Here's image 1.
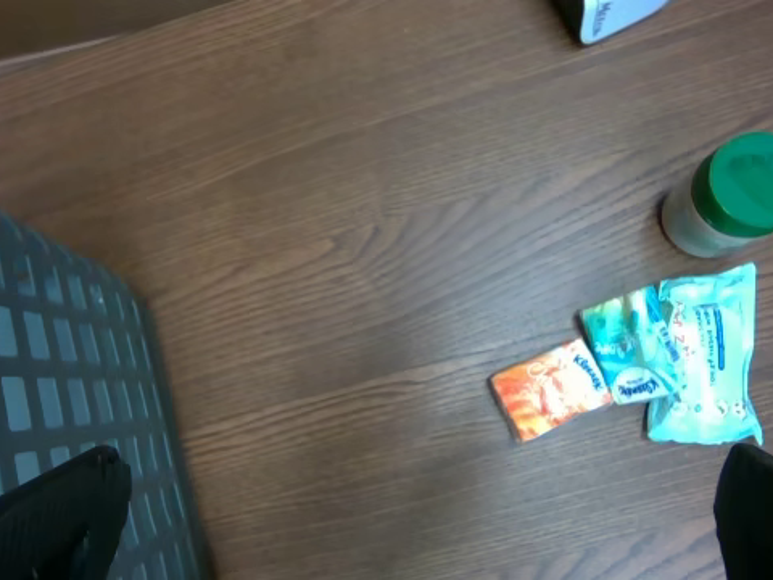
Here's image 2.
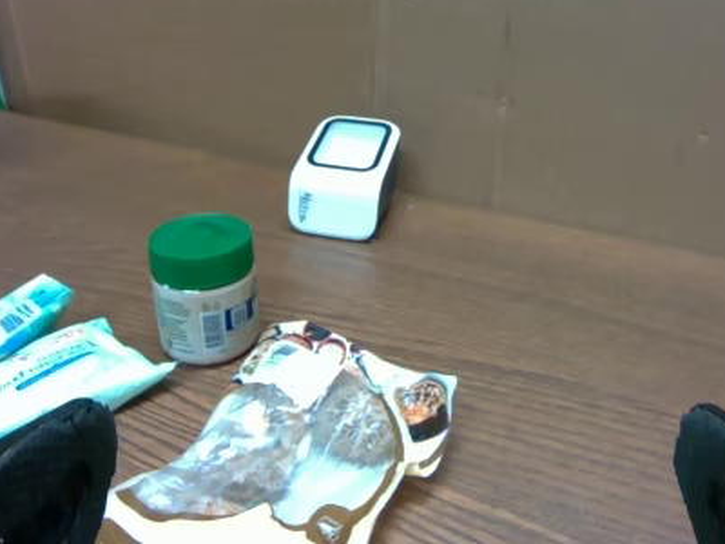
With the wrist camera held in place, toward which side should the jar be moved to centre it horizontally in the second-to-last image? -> left
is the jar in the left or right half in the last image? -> left
